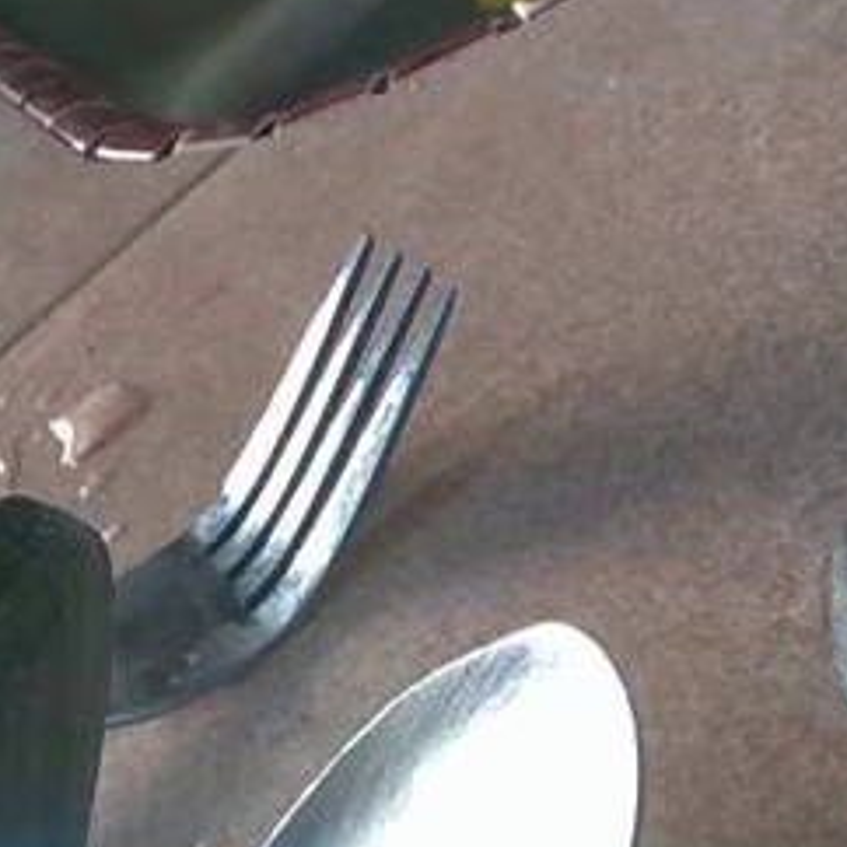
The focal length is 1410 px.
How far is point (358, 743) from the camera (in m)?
0.116
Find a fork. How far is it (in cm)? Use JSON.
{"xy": [232, 582], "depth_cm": 14.8}
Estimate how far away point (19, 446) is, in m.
0.195
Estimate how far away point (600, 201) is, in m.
0.162
